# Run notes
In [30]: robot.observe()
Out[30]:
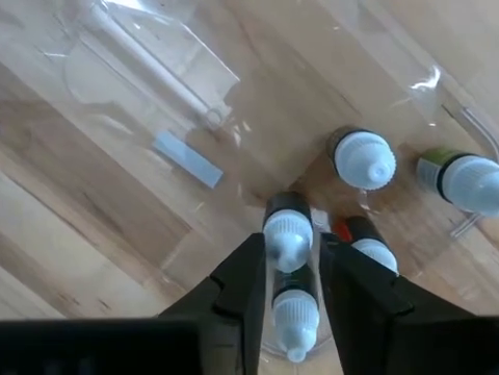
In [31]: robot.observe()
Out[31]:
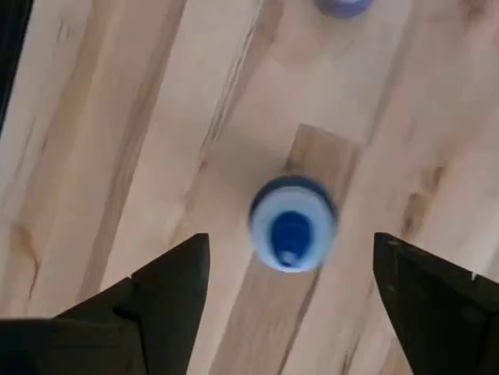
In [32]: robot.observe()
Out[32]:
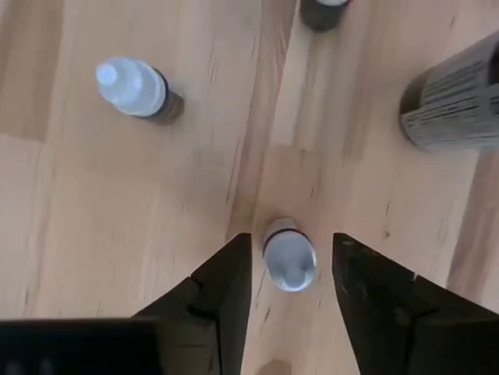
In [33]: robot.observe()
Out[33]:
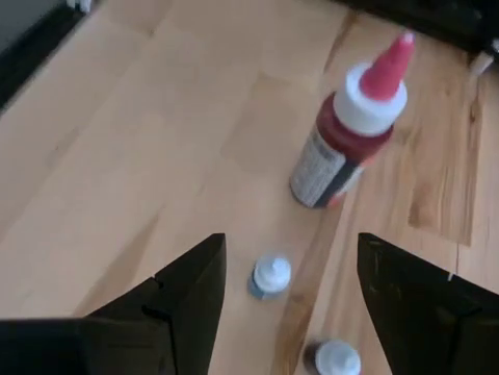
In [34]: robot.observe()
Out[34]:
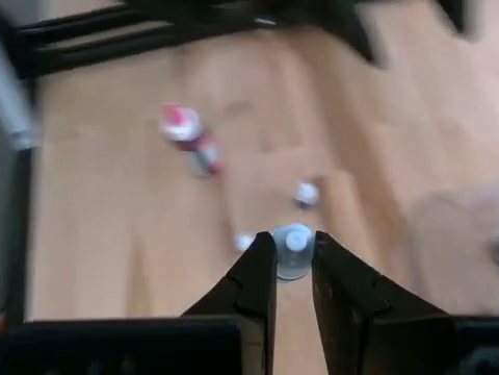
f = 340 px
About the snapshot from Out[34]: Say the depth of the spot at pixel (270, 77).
Its depth is about 0.410 m.
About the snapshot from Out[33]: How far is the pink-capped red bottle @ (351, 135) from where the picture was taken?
Maybe 0.141 m.
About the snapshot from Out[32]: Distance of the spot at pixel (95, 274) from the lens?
The spot at pixel (95, 274) sits about 0.149 m away.
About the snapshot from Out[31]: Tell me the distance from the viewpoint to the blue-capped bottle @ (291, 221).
Looks like 0.106 m.
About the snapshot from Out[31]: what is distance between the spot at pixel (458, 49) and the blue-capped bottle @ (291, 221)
It comes to 0.154 m.
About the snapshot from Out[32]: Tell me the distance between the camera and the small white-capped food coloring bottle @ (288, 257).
About 0.106 m from the camera.
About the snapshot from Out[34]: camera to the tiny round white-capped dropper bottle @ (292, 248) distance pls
It's 0.098 m away.
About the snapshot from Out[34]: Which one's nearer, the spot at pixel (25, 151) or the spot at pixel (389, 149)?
The closer one is the spot at pixel (389, 149).
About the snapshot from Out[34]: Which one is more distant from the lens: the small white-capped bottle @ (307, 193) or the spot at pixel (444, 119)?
The spot at pixel (444, 119) sits farther back.
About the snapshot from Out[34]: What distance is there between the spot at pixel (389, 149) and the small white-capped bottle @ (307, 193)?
About 0.118 m apart.
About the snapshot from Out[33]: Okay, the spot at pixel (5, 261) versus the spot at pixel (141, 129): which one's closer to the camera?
Looks like the spot at pixel (5, 261).
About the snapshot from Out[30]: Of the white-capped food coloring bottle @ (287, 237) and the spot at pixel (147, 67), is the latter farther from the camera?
yes
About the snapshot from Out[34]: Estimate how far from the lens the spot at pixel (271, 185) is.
The camera is 0.365 m from the spot at pixel (271, 185).
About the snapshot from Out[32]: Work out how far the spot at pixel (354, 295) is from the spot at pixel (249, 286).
Somewhere around 0.029 m.
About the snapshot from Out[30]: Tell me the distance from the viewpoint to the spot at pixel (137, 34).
The camera is 0.141 m from the spot at pixel (137, 34).
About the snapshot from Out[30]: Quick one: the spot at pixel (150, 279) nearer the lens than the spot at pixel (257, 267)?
no
